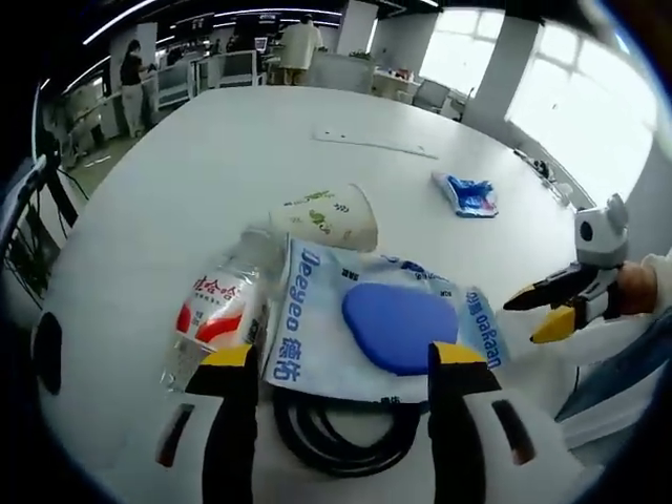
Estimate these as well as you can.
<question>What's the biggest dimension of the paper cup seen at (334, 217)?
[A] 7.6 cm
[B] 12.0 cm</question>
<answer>A</answer>
